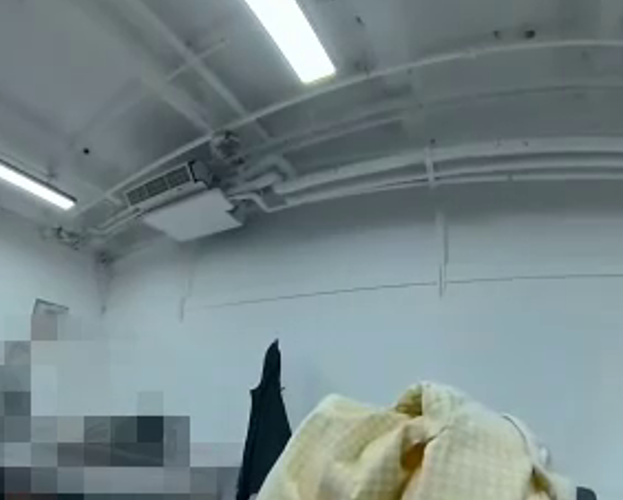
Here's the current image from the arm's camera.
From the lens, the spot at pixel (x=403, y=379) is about 1.93 m away.
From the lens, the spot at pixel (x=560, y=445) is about 1.32 m away.
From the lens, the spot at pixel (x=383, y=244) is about 2.47 m away.
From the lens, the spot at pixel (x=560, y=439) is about 1.33 m away.
